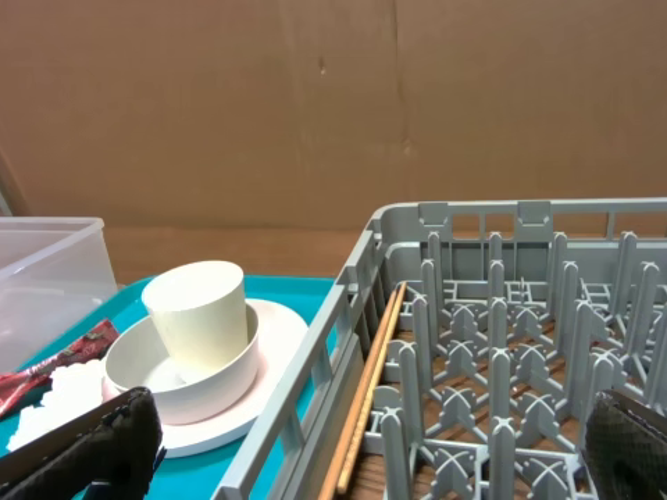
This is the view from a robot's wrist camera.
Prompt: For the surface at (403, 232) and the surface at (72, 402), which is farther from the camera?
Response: surface at (403, 232)

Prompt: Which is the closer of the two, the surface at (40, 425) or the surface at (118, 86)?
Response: surface at (40, 425)

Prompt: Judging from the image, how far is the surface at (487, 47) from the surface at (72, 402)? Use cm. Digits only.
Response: 52.5

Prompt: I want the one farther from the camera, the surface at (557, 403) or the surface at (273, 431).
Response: surface at (557, 403)

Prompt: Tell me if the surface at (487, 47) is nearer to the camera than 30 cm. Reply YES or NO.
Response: NO

